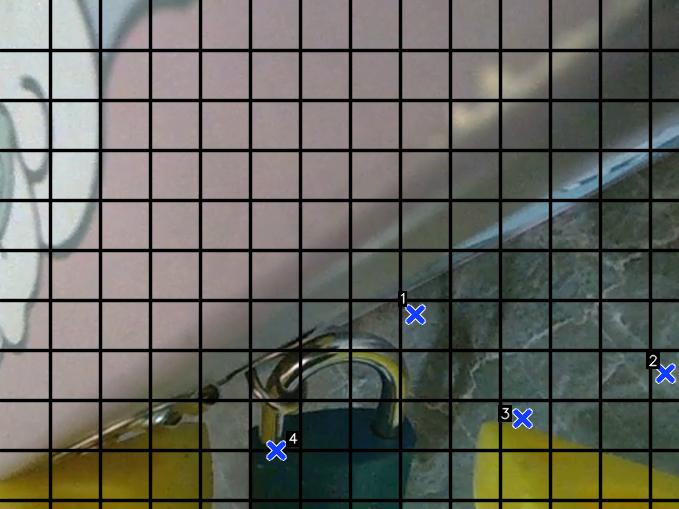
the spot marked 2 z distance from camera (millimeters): 88
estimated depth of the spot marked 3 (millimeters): 107
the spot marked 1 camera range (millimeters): 120
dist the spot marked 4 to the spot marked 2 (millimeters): 59
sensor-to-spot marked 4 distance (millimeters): 96
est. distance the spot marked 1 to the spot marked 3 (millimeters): 27
